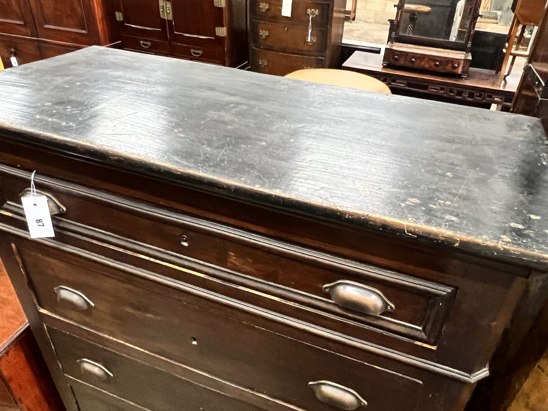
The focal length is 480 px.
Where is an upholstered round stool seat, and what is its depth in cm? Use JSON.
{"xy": [340, 79], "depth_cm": 232.8}
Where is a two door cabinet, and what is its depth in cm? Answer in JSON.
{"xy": [181, 9], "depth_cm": 304.3}
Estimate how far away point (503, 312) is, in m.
0.97
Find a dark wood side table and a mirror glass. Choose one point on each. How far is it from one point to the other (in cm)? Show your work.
Dark wood side table: at (439, 84), depth ≈ 273.9 cm
Mirror glass: at (437, 11), depth ≈ 267.3 cm
Gap in the image plane ≈ 39.6 cm
Depth gap = 273.9 − 267.3 = 6.6 cm
Total distance = √(gap in the image plane² + depth gap²) = √(39.6² + 6.6²) = 40.1 cm
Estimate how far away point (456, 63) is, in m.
2.70
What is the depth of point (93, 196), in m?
1.11
